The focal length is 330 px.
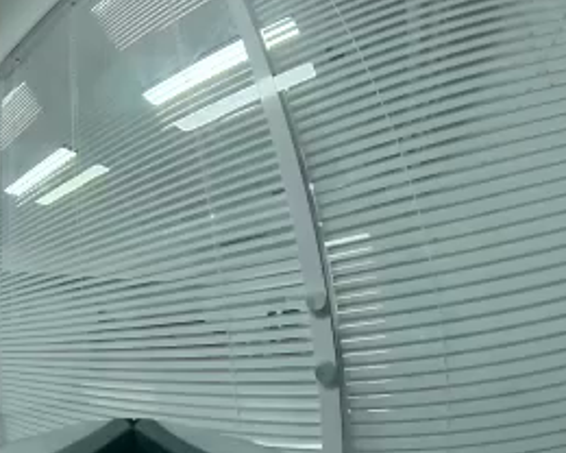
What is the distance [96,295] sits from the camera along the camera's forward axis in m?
0.637

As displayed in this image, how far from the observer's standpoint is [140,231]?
2.100 feet

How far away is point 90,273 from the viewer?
65.5cm

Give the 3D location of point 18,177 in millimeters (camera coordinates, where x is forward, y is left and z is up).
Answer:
(812, 809, 189)

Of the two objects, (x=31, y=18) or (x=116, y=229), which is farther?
(x=31, y=18)

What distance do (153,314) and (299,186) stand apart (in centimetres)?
36.1

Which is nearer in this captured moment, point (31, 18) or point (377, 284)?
point (377, 284)

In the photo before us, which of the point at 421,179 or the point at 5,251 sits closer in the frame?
the point at 421,179

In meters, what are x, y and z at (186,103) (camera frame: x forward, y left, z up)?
(0.669, 0.189, 0.265)

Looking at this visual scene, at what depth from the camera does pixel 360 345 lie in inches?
19.15

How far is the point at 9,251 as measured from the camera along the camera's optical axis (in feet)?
2.497

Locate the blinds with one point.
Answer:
(490,157)

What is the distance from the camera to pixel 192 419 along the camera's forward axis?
1.717 feet

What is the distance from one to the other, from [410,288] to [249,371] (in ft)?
0.916

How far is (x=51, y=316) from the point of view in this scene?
0.662m

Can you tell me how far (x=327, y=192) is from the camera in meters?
0.545

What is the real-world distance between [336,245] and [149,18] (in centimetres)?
73.7

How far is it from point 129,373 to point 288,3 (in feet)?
2.692
